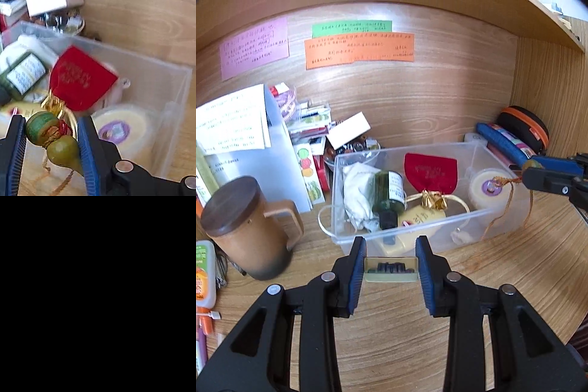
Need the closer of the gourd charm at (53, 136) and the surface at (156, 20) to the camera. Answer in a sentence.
I'd say the gourd charm at (53, 136).
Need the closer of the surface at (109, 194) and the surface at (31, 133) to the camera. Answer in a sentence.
I'd say the surface at (109, 194).
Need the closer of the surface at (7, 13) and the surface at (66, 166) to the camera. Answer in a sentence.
I'd say the surface at (66, 166).
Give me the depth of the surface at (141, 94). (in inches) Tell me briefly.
Somewhere near 12.3 inches.
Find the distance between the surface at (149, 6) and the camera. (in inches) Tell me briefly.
Somewhere near 14.0 inches.
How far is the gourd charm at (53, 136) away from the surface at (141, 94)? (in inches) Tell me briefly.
Looks like 8.4 inches.
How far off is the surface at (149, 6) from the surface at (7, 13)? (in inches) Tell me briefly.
~9.1 inches
